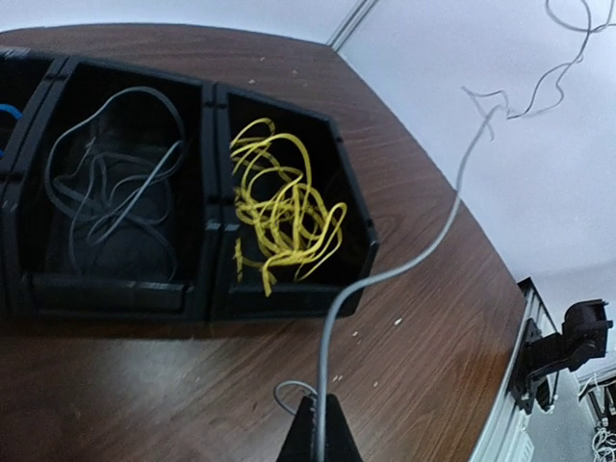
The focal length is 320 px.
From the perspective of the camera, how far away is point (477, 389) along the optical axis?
1.102ft

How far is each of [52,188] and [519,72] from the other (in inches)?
27.64

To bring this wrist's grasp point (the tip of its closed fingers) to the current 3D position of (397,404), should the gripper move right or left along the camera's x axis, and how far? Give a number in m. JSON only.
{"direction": "right", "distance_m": 0.073}

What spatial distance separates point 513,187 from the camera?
55.9 cm

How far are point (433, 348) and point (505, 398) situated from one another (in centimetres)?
16.7

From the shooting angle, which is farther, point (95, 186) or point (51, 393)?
point (95, 186)

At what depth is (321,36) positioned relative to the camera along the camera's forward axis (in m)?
0.656

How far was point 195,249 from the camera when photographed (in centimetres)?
18.2

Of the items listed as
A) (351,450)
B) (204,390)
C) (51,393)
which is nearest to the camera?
(351,450)

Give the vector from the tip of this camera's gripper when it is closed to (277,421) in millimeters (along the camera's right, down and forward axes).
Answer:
(-28, 75, 113)

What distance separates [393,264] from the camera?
364 millimetres

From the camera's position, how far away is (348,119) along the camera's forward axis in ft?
1.616

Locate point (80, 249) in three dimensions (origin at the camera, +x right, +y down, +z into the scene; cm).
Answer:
(-16.5, 0.6, 18.6)

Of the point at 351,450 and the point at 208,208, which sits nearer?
the point at 351,450

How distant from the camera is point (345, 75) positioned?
59.8 centimetres

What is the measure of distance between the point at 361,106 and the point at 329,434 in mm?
567

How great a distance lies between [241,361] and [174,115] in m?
0.194

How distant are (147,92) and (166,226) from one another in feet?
0.347

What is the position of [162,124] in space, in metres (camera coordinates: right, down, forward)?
(-0.127, -0.096, 0.236)

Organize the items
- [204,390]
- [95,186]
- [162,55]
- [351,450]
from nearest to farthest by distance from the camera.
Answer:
[351,450] → [204,390] → [95,186] → [162,55]

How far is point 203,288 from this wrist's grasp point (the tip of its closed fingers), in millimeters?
111

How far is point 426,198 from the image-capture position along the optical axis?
496 millimetres

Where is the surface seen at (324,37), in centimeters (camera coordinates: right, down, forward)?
(2.1, -48.0, 66.3)

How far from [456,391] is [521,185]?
44.0 centimetres

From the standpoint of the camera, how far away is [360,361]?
271mm

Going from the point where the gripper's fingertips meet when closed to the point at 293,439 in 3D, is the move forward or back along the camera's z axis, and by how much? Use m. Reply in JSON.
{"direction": "back", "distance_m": 0.026}

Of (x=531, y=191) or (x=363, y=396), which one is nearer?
(x=363, y=396)
